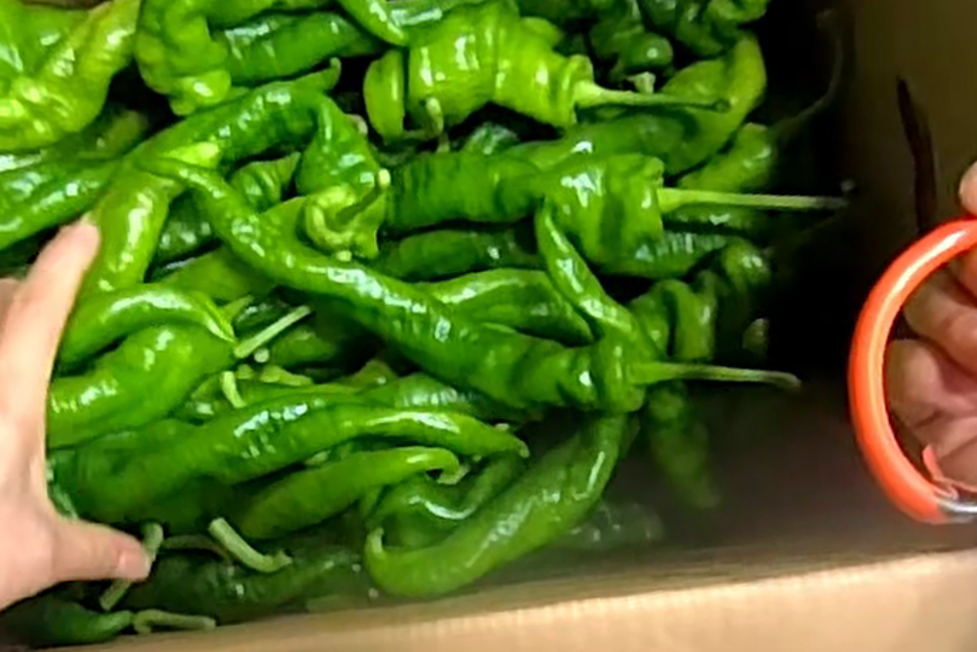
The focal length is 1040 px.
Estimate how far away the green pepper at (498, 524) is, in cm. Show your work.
Endpoints: (363, 567), (630, 432)
Physical size ≈ 12.0 cm
Size in pixels = √((630 − 363)² + (567 − 432)²) = 299 px
Depth = focal length × physical size / size in pixels = 1040 × 12.0 / 299 = 41.7 cm
